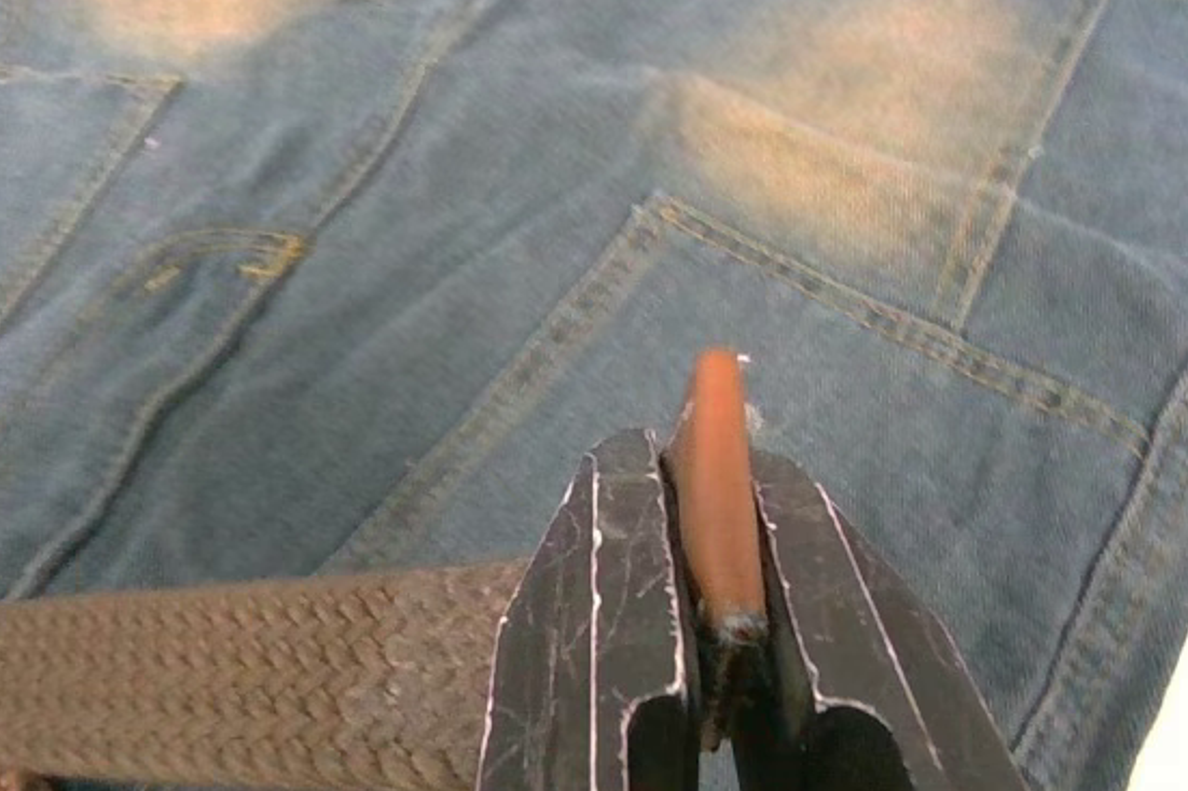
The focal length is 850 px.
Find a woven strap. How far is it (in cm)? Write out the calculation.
Position in the image: (328, 682)
Edge pixels: (230, 587), (230, 785)
Size in the image = 785 - 587 = 198 px
Real size ≈ 2.9 cm
Depth = focal length * real size / size in the image = 850 * 2.9 / 198 = 12.4 cm
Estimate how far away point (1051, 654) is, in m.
0.18
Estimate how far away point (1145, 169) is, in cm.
25.9
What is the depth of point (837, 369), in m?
0.22
